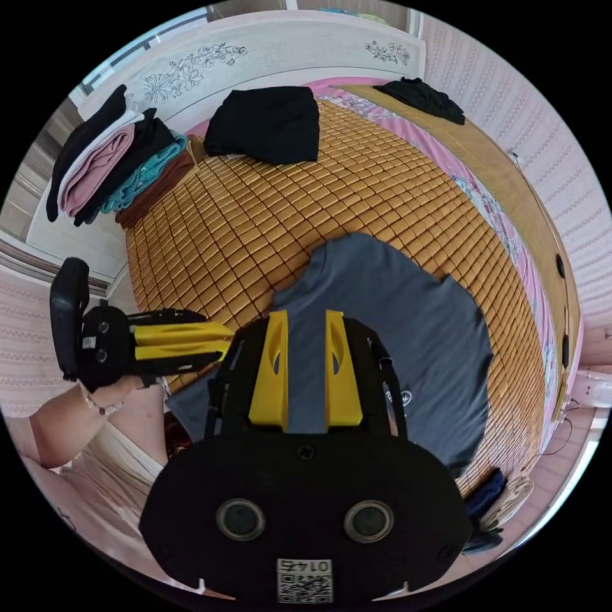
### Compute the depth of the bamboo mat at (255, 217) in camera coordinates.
31.0 cm

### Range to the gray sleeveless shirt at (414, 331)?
26.3 cm

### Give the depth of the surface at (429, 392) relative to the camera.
24.5 cm

